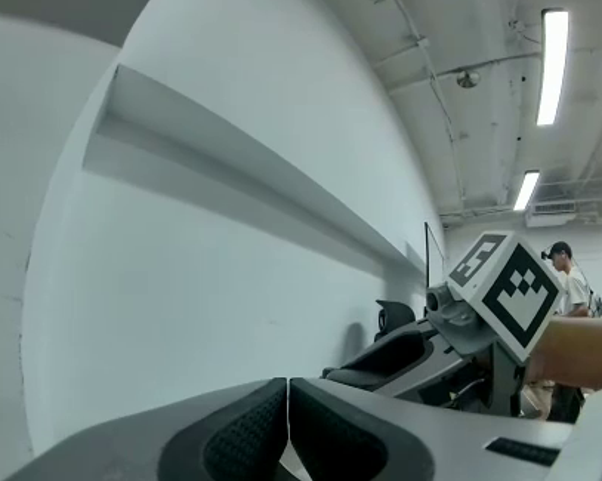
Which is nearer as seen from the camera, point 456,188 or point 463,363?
point 463,363

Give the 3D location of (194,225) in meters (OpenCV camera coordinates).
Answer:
(-0.259, -0.041, 0.512)

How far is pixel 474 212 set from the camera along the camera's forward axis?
381.0 centimetres

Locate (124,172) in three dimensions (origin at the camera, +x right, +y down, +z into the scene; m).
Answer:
(-0.370, -0.157, 0.393)

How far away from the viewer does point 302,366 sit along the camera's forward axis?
0.751 metres

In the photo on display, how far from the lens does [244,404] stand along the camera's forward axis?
6.8cm

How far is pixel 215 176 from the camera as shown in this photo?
573 millimetres

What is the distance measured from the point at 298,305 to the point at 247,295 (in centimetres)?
22.9

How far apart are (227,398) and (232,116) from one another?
0.521 m

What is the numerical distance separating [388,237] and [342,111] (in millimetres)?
658

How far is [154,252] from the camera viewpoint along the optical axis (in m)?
0.426

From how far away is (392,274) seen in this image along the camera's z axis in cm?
164.8

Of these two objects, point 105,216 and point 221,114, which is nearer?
point 105,216

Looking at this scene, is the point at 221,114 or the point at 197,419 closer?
the point at 197,419

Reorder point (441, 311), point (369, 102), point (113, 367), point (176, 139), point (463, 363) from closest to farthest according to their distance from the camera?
point (463, 363) → point (441, 311) → point (113, 367) → point (176, 139) → point (369, 102)

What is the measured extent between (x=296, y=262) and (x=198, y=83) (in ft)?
1.979

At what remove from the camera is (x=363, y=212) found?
930 mm

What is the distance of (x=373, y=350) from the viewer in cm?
20.9

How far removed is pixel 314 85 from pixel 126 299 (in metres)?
0.900

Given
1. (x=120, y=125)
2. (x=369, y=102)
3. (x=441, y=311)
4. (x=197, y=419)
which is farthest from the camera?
(x=369, y=102)

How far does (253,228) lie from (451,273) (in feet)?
1.814

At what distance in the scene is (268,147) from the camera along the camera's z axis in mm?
528

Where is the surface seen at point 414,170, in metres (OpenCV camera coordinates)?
(1.192, -0.746, 2.224)
